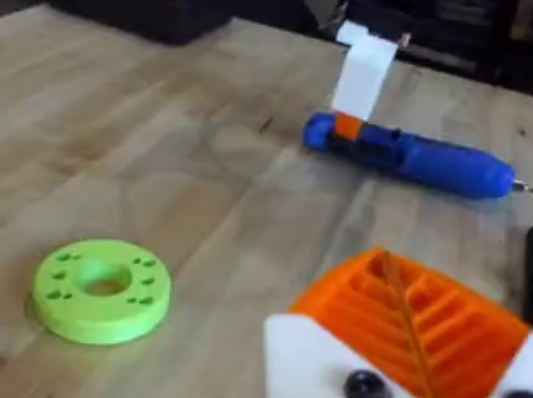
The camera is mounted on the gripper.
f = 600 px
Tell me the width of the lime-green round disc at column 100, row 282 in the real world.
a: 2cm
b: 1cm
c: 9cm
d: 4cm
c
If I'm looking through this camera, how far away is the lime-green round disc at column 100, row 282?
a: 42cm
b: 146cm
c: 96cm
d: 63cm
a
